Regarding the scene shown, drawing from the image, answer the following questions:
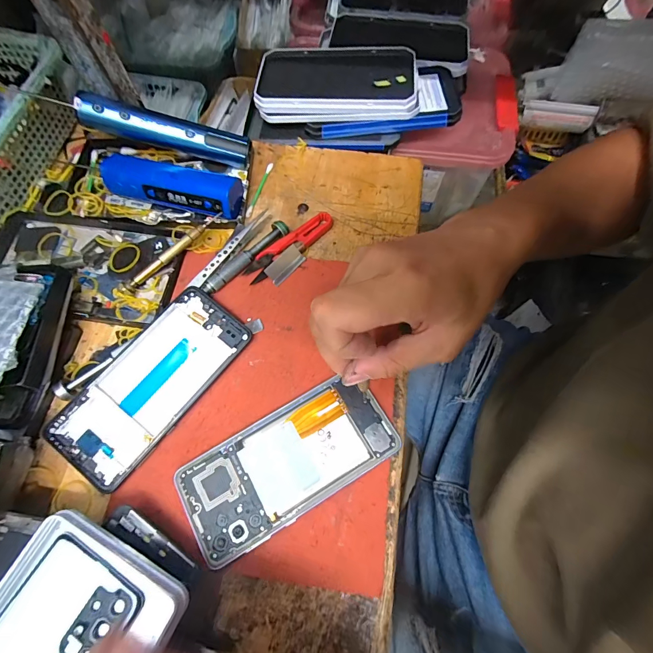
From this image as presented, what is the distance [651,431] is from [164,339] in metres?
0.36

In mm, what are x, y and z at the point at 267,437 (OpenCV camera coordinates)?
(-44, 84, 267)

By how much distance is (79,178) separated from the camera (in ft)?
1.18

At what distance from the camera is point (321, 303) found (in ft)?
0.57

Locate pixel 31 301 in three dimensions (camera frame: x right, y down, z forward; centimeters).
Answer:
(-21.1, -1.8, 25.2)

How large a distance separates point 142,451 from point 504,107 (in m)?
0.54

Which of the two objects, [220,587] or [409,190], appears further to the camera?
[409,190]

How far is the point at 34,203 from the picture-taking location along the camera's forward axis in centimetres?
35.2

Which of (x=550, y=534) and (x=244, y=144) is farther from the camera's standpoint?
(x=244, y=144)

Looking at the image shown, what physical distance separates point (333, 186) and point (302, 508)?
0.30 metres

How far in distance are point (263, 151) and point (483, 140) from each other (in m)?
0.27

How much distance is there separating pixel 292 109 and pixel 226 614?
453 millimetres

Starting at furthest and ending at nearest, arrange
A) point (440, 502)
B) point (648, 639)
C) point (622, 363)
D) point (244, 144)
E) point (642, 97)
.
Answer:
point (642, 97), point (440, 502), point (244, 144), point (622, 363), point (648, 639)

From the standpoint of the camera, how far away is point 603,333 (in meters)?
0.29

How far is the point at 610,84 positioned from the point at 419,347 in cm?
52.1

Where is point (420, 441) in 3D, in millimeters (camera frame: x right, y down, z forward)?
(127, 157, 480)

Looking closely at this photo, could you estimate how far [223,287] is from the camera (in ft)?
1.04

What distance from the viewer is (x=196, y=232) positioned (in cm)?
32.2

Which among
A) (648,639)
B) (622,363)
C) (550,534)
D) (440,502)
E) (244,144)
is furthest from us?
(440,502)

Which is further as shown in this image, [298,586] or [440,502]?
[440,502]

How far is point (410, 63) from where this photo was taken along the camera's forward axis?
15.63 inches

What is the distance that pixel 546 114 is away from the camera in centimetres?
50.8

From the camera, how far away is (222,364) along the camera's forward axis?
290mm
